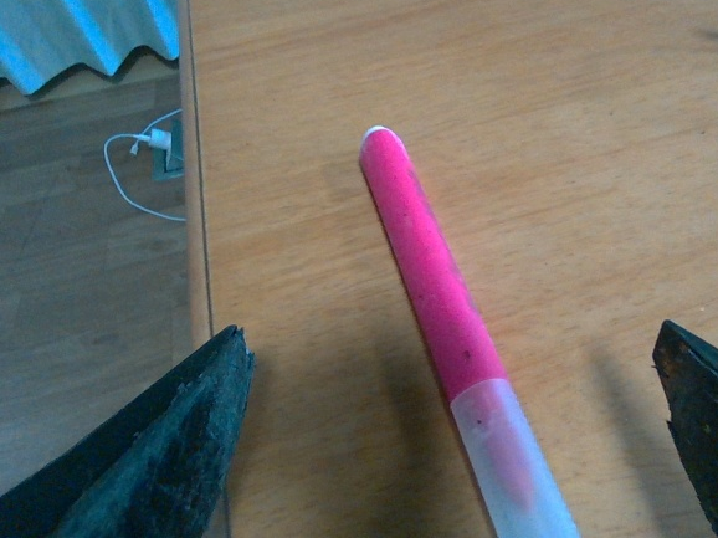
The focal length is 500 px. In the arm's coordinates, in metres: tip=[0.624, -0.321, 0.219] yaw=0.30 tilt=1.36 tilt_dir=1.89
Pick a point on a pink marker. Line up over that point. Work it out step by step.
Pink marker: pixel (517, 485)
Where the gripper would land: (446, 384)
Error right in the image ≈ 0.012 m
Error up in the image ≈ -0.023 m
Image right, in the arm's axes = (cos(yaw), sin(yaw)) = (cos(0.30), sin(0.30)) = (0.955, 0.296)
Image up, in the arm's axes = (-sin(yaw), cos(yaw)) = (-0.296, 0.955)
Move = error right × image right + error up × image up = 0.012 × (0.955, 0.296) + (-0.023) × (-0.296, 0.955) = (0.018, -0.018) m
New position = tip + move = (0.624, -0.321) + (0.018, -0.018) = (0.642, -0.339) m
Length of the move = √(0.018² + (-0.018)²) = 0.025 m
Lined up before the move (within 0.02 m)? 0.025 ≥ 0.02, so no
